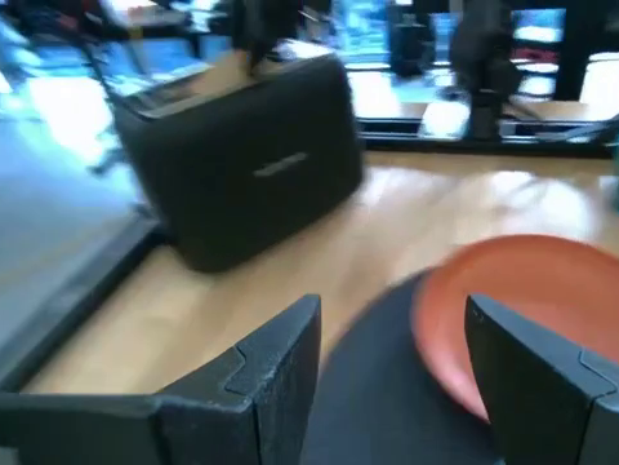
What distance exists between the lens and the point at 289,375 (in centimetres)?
7.4

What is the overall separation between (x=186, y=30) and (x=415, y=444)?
2.159 metres

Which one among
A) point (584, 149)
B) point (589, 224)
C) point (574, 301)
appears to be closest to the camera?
point (574, 301)

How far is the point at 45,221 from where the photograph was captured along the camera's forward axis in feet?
7.943

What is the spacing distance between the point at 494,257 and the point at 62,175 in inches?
119.83

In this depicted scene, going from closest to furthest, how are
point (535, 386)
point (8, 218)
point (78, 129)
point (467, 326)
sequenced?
1. point (535, 386)
2. point (467, 326)
3. point (8, 218)
4. point (78, 129)

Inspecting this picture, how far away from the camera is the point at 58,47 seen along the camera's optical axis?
220.2 cm

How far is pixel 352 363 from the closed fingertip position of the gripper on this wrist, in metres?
0.251

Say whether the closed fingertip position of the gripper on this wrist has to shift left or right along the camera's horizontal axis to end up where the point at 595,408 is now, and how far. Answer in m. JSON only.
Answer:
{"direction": "right", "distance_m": 0.017}

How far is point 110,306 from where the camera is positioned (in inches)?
18.14

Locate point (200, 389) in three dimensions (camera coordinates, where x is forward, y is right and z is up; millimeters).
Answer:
(61, -15, -22)

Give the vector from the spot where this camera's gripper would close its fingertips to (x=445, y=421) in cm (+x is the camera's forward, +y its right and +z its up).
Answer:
(18.1, 7.6, -11.5)

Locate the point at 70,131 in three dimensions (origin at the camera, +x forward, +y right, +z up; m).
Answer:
(3.406, -1.826, 0.778)

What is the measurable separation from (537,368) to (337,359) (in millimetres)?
294

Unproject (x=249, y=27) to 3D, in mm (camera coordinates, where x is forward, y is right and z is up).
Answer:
(375, -52, 180)

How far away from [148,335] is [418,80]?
9.128ft

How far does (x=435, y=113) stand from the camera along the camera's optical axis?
62.3 centimetres

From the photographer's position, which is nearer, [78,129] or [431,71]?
[431,71]

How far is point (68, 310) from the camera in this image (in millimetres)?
440

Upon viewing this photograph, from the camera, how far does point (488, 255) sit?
37.2cm

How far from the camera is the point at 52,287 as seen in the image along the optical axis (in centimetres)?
194.3

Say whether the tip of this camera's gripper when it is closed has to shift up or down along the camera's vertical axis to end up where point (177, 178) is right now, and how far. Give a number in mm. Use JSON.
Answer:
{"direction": "up", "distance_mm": 66}

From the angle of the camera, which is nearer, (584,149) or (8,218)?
(584,149)

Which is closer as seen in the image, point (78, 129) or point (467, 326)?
point (467, 326)

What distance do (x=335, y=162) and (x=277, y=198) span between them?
7.6 cm

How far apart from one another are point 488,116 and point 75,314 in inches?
20.63

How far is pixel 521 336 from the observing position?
7.5 cm
